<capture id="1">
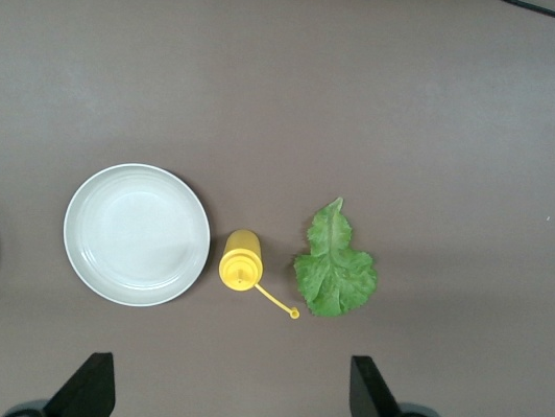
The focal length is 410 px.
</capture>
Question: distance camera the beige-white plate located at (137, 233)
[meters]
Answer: 0.558 meters, roughly.

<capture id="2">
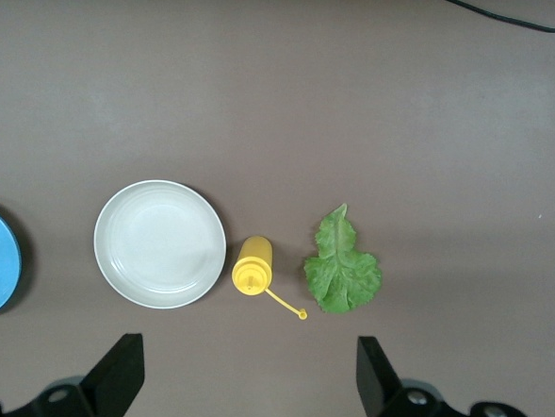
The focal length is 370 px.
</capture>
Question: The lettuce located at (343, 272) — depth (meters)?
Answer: 0.567 meters or so.

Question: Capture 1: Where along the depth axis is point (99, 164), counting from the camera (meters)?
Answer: 0.550 meters, roughly.

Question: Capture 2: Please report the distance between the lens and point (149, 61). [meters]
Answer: The camera is 0.534 meters from point (149, 61).

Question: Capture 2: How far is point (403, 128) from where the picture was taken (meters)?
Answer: Somewhere near 0.550 meters.

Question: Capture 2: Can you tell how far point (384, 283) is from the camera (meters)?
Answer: 0.583 meters or so.

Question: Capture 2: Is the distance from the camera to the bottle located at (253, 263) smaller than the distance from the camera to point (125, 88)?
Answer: Yes

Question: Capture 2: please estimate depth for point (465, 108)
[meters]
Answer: The camera is 0.547 meters from point (465, 108).

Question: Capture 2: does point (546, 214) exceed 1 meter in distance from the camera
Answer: No

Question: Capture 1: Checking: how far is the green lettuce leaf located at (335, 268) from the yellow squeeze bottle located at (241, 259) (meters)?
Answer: About 0.192 meters apart.

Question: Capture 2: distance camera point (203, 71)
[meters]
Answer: Estimated at 0.537 meters.

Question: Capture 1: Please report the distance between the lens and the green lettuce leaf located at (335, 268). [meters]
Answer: 0.578 meters from the camera.

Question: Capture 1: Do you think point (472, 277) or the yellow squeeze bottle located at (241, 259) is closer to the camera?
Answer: The yellow squeeze bottle located at (241, 259) is nearer the lens.

